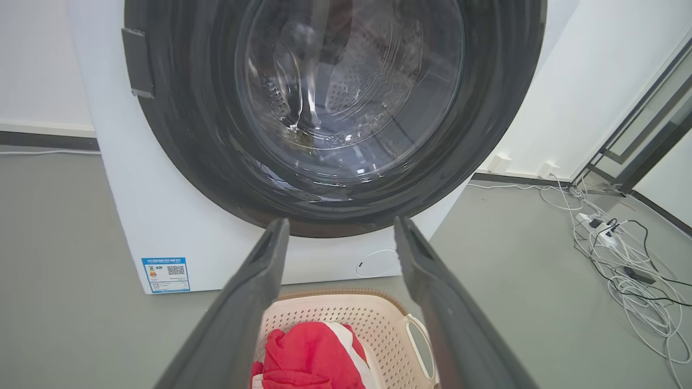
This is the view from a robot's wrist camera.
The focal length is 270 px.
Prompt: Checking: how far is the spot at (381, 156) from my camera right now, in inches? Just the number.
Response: 16.7

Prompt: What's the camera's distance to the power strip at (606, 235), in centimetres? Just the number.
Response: 103.4

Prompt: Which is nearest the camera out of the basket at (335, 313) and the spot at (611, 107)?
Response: basket at (335, 313)

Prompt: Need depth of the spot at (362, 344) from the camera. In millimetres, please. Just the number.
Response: 490

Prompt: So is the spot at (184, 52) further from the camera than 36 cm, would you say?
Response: no

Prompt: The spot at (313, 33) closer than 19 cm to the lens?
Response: no

